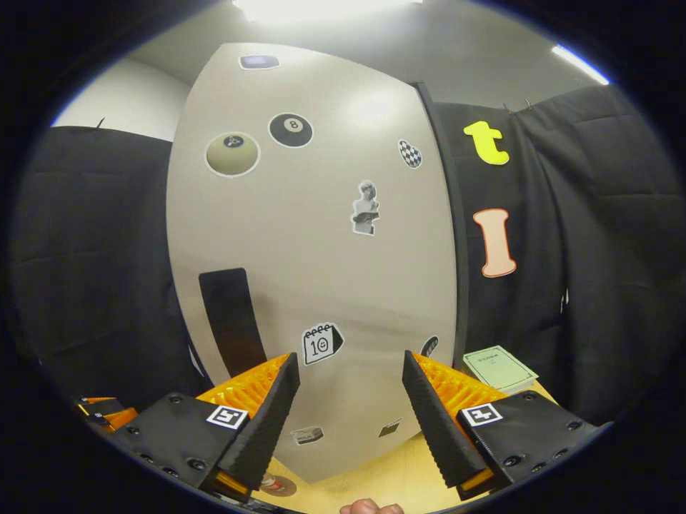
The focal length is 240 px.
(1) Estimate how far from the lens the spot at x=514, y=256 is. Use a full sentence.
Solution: The picture puts the spot at x=514, y=256 at a depth of 76.8 centimeters.
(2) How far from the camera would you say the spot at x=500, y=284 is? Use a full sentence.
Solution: The range from the camera to the spot at x=500, y=284 is 78.0 centimeters.
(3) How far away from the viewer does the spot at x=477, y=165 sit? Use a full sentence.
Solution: From where the picture was taken, the spot at x=477, y=165 is about 79.7 centimeters away.
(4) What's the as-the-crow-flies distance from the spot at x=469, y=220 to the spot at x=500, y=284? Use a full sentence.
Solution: distance from the spot at x=469, y=220 to the spot at x=500, y=284 is roughly 33.2 centimeters
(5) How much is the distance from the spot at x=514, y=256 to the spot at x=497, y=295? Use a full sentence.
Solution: The Euclidean distance from the spot at x=514, y=256 to the spot at x=497, y=295 measures 20.5 centimeters.
